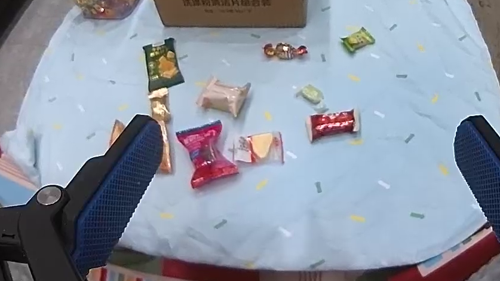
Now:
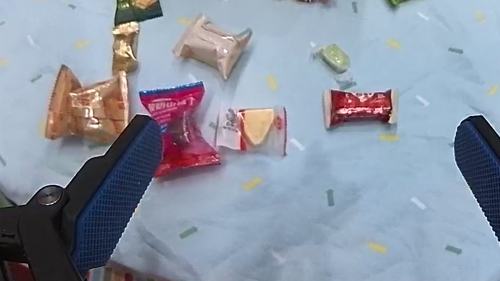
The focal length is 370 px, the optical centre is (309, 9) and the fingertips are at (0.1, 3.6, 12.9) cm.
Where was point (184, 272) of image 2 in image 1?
[218, 253]
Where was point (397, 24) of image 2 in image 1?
[355, 64]
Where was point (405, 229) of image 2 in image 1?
[376, 203]
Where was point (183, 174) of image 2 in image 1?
[212, 183]
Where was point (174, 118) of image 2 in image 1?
[203, 145]
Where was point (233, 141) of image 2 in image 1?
[245, 157]
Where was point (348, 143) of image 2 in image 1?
[327, 149]
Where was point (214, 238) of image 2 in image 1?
[238, 225]
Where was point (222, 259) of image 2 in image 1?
[245, 238]
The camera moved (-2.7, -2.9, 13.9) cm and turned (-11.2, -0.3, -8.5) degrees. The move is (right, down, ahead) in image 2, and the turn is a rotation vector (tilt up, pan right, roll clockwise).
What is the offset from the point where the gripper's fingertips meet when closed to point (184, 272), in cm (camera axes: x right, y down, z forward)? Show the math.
Match in image 1: (218, 253)
Lens distortion: too large to triangulate
Estimated depth ≈ 21.4 cm
Right of the camera ≈ -9.4 cm
Down from the camera ≈ 19.8 cm
From the fingertips = (right, down, depth) - fingertips = (-9.4, 19.8, 21.4) - (0.1, 3.6, 12.9) = (-9.5, 16.2, 8.5) cm
Is that point where the fingertips would close? no
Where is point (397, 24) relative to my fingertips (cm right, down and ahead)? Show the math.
Match in image 1: (355, 64)
Lens distortion: small
Corrected for the turn = (355, 64) rotated by (11.2, 0.3, 8.5) degrees = (353, -2)
Disparity in x = 353 - 397 = -44 px
Pixels from centre = 353 - 309 = 44 px
Depth = (focal length × move right - pixels from centre × move ahead) / disparity = (370 × (-2.7) - 44 × 13.9) / (-44) = (-999 - 611.6) / (-44) = -1610.6 / (-44) = 36.6 cm
Right of the camera ≈ 8.9 cm
Down from the camera ≈ 1.6 cm
From the fingertips = (right, down, depth) - fingertips = (8.9, 1.6, 36.6) - (0.1, 3.6, 12.9) = (8.8, -2.0, 23.7) cm
Is that point where the fingertips would close? no
